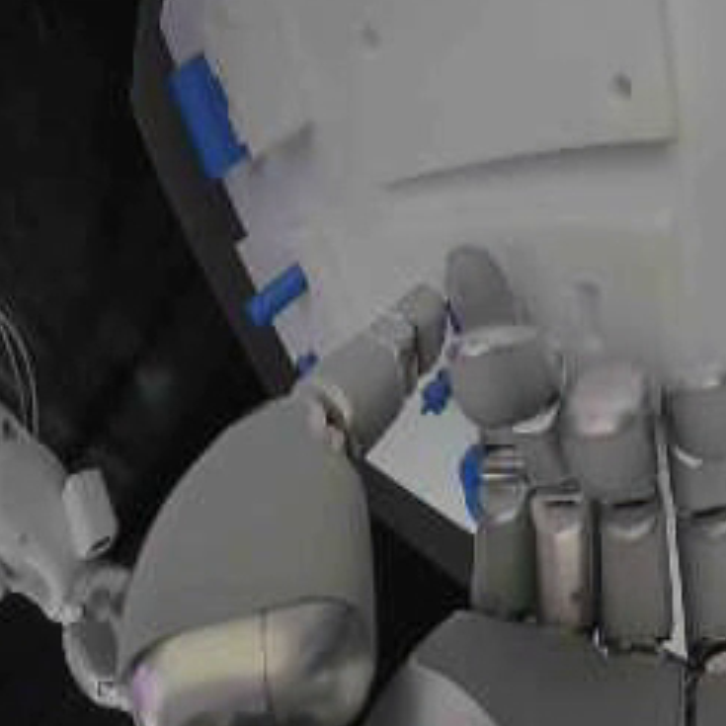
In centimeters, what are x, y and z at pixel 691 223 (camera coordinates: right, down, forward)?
(7.7, -2.9, 7.2)

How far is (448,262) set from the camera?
135mm

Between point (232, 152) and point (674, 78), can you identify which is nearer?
point (674, 78)

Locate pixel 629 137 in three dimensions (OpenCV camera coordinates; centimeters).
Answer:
(5.7, -4.2, 7.1)

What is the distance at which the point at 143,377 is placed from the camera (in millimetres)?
963

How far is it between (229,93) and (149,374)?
35.50 inches

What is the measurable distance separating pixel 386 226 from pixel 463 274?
0.058m

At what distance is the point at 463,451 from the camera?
236 mm

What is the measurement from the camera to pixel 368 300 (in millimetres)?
225

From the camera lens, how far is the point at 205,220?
1.578 ft

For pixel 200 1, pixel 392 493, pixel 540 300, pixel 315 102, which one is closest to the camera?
pixel 540 300

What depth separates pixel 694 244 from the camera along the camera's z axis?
0.074 meters

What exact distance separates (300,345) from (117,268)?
0.770m

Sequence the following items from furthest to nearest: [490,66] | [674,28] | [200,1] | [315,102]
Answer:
[200,1] → [315,102] → [490,66] → [674,28]

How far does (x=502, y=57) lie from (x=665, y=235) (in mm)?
55

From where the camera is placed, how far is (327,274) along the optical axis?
232mm

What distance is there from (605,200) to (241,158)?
21.1 centimetres

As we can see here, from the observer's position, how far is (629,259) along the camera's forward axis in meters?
0.085

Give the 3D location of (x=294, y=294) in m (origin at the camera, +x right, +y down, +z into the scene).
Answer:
(-0.042, -0.033, 0.246)

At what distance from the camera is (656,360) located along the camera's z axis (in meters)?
0.091

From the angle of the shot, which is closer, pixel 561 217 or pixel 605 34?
pixel 605 34

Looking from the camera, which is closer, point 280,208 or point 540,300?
point 540,300
